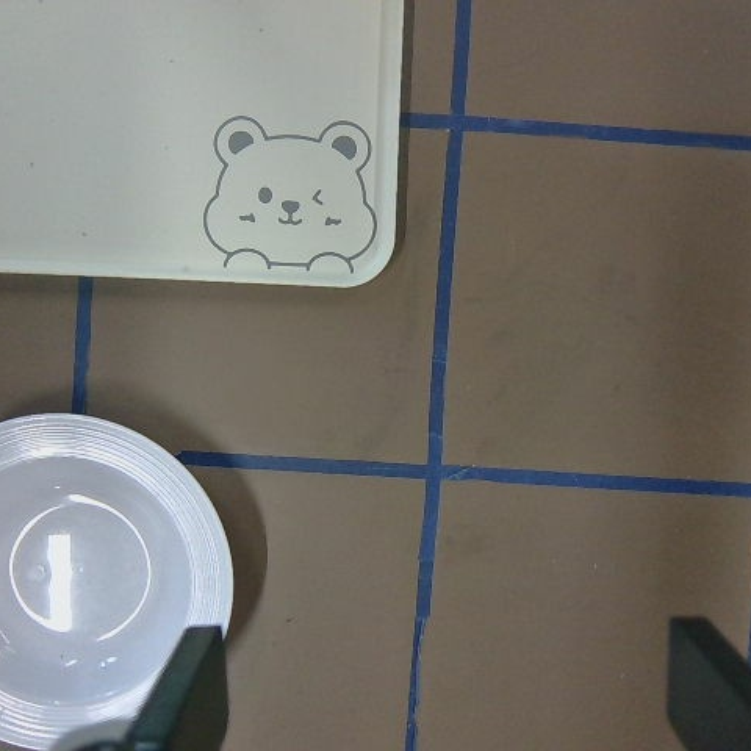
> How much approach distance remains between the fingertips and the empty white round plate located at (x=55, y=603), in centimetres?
approx. 32.8 centimetres
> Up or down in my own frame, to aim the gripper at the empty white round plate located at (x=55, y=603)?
down
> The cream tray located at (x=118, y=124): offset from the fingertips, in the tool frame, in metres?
0.195 metres to the left, 0.189 metres up, 0.352 metres forward
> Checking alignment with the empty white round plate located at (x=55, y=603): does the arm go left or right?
left
